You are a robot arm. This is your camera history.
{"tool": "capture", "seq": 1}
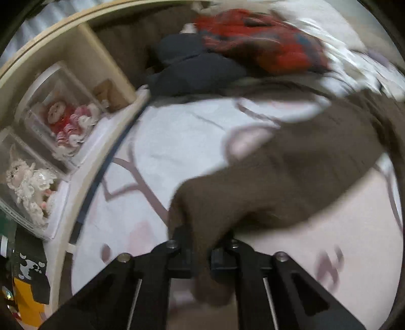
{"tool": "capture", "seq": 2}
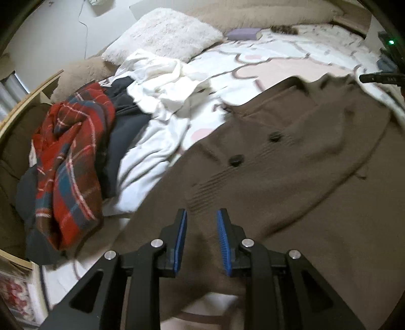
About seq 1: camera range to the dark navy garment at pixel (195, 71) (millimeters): 224
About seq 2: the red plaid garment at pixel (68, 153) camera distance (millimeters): 155
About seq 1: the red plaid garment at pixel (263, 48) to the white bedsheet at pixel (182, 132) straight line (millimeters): 175
